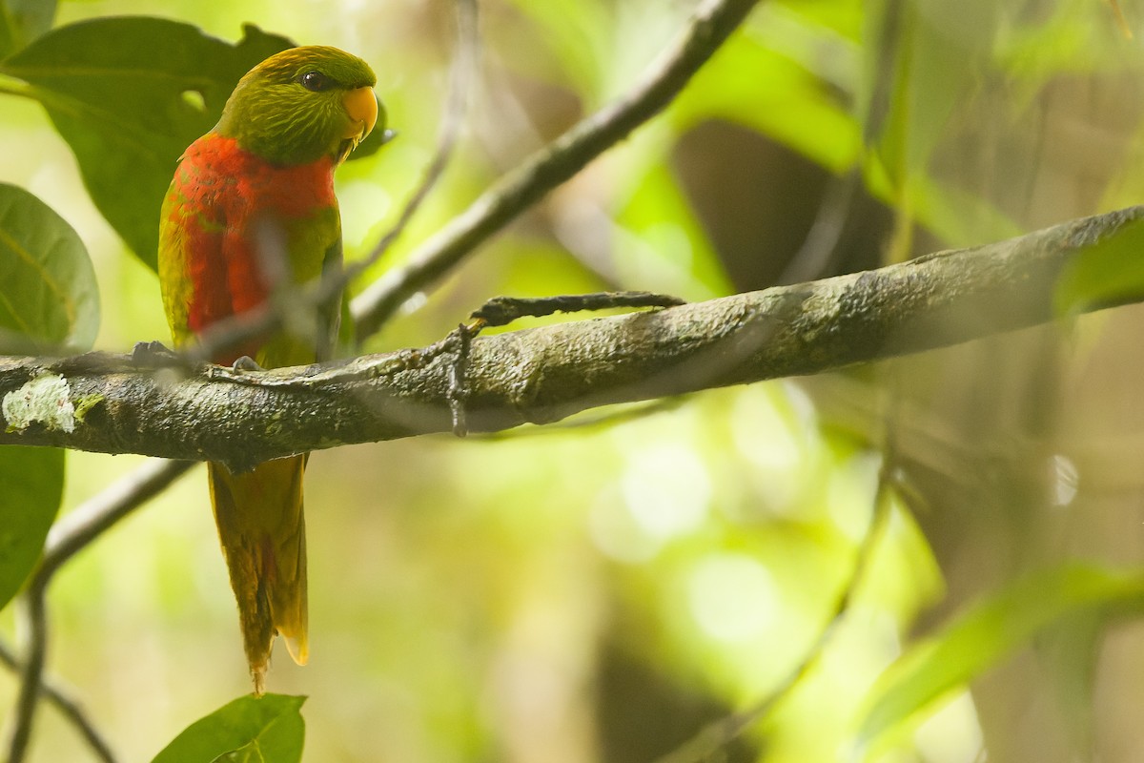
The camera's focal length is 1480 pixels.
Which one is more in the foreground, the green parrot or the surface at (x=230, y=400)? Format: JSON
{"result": "surface at (x=230, y=400)"}

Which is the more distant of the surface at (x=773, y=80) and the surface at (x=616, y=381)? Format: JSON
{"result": "surface at (x=773, y=80)"}

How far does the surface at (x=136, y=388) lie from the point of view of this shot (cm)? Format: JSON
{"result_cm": 38.3}

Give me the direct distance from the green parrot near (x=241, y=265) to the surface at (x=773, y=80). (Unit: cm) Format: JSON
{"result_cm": 24.4}

